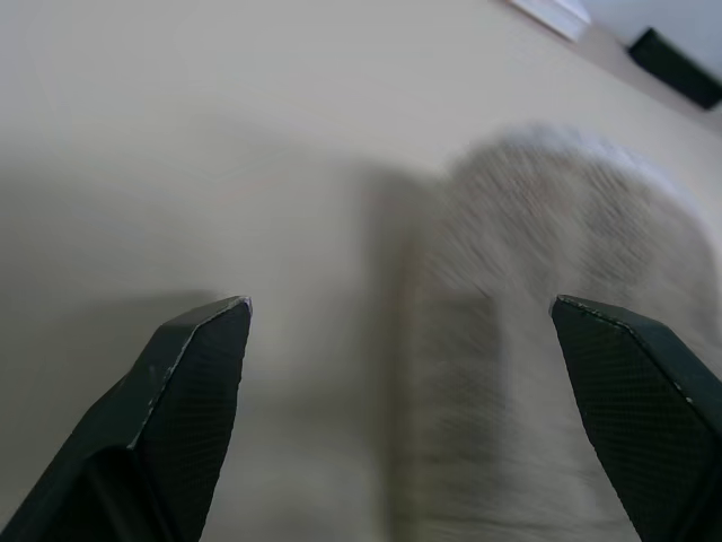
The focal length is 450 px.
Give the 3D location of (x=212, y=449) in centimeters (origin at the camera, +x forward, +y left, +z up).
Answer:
(7.4, 2.5, -2.9)

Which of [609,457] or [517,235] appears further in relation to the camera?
[517,235]

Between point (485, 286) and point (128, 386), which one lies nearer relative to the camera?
point (128, 386)

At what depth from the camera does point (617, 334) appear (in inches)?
3.02

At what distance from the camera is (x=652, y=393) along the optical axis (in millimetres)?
68

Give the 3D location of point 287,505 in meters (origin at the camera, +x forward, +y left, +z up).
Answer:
(0.093, 0.015, -0.048)

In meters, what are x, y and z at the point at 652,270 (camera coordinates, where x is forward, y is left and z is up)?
(0.119, -0.079, 0.001)

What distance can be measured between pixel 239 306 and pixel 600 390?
7.2 centimetres

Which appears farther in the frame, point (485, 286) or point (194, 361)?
point (485, 286)

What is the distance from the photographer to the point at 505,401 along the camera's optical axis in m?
0.105

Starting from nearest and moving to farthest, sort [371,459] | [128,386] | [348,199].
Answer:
1. [128,386]
2. [371,459]
3. [348,199]

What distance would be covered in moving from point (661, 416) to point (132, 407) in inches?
2.99

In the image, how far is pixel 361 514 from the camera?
0.101 m

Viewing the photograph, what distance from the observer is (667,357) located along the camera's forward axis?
6.8 cm

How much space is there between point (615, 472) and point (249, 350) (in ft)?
0.259

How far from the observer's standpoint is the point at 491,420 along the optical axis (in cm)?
10.4

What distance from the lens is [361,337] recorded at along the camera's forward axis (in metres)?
0.120

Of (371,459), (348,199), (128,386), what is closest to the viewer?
(128,386)

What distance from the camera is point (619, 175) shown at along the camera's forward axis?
12.1 centimetres

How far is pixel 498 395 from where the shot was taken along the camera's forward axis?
4.17 inches

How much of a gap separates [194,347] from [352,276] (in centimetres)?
6.5

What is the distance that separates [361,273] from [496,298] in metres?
0.039
